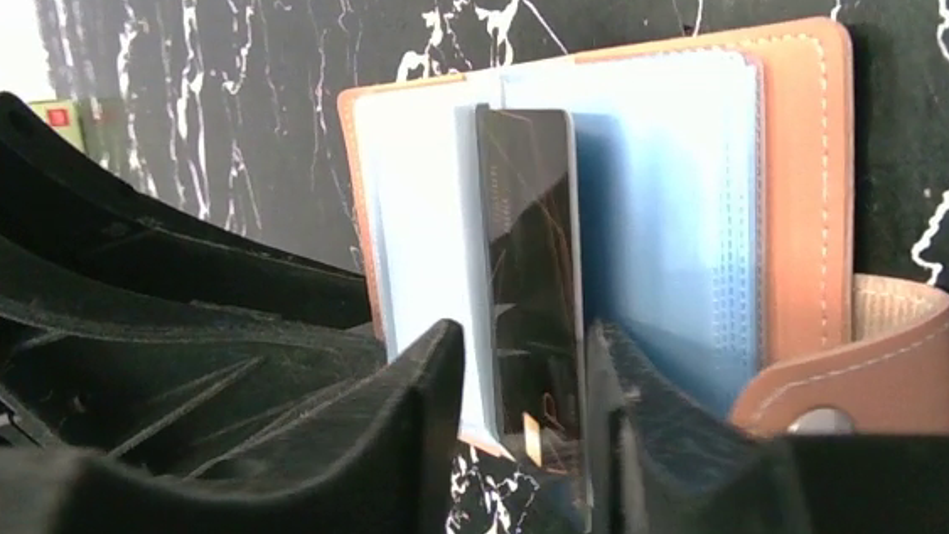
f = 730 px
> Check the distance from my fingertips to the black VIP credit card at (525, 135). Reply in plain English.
roughly 4.0 cm
